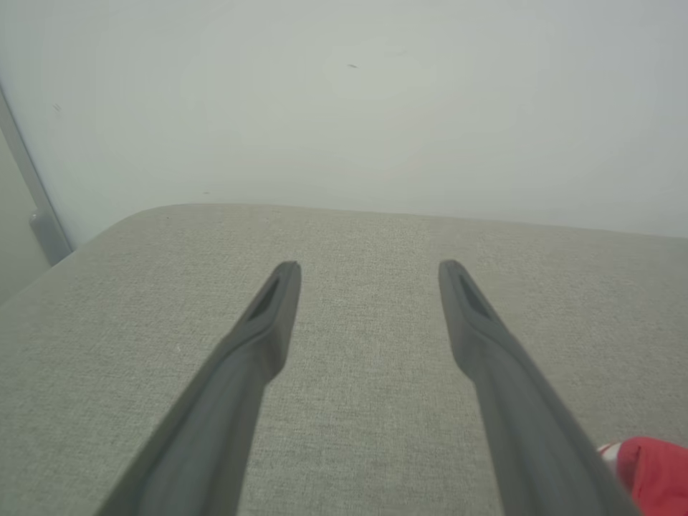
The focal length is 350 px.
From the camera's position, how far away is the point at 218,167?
25.78 inches

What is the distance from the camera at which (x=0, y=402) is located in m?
0.243

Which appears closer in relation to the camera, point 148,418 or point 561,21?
point 148,418

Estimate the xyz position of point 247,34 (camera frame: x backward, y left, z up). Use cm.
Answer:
(-52.0, 14.2, 33.0)

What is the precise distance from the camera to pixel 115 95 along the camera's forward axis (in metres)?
0.611

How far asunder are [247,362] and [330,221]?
0.380 m

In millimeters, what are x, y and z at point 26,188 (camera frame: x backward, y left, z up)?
(-720, 617, 135)

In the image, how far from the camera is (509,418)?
0.062 metres

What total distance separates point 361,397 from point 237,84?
0.526 m

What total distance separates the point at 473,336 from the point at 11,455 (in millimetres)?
274

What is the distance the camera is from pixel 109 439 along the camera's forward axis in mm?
217

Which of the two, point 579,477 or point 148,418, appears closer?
point 579,477

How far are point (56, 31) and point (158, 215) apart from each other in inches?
15.07

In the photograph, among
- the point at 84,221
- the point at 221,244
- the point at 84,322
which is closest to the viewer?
the point at 84,322

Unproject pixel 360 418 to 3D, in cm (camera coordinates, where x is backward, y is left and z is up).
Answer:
(-21.8, -1.0, -9.8)

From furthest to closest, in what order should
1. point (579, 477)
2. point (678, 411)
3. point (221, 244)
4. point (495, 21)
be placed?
point (495, 21), point (221, 244), point (678, 411), point (579, 477)

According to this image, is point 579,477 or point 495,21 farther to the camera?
point 495,21

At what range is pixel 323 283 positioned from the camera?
32.8 centimetres

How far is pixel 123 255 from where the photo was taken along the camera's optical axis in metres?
0.388

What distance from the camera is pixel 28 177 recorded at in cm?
71.8

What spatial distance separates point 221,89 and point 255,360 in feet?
1.984

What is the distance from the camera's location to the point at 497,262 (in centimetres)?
35.1

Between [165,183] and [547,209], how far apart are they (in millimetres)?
707
